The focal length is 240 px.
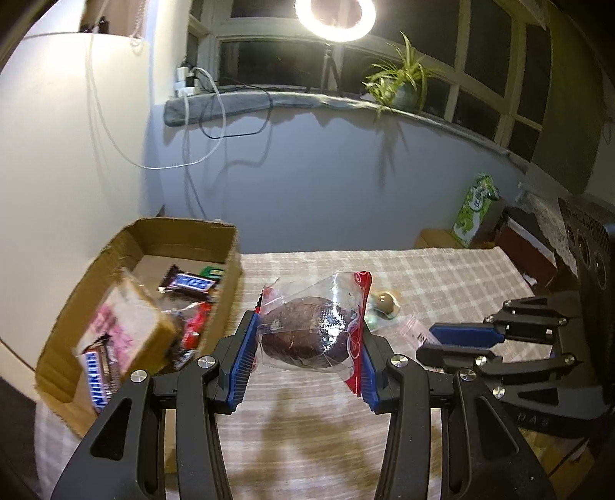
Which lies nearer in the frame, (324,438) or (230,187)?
(324,438)

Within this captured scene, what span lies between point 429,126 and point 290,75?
2.818ft

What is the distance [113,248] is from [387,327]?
35.4cm

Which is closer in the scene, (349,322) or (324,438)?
(349,322)

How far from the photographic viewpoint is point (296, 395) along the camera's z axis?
0.626 feet

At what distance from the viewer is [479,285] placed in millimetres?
320

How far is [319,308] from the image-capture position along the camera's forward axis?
3.53 inches

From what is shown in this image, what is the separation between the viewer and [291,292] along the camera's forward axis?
0.100m

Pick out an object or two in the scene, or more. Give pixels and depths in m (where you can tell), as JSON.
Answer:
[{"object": "checked tablecloth", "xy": [442, 280], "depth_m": 0.322}, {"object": "plant", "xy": [399, 81], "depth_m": 0.507}, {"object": "cardboard box", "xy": [230, 246]}, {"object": "green carton", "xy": [475, 207], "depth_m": 0.750}, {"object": "wrapped bread slice", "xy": [127, 324], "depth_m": 0.153}]

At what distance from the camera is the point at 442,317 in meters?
0.270

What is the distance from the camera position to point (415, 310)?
0.276m

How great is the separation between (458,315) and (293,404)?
0.247 m

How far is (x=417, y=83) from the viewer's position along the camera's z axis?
1.728 ft

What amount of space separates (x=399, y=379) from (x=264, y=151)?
0.660 m

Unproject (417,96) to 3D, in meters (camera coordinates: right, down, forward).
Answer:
(0.352, -0.490, 0.543)

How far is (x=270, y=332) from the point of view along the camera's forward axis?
9.6 centimetres

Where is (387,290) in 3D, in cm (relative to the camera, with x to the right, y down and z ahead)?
(11.2, 4.5, 30.0)

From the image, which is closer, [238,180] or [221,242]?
[221,242]
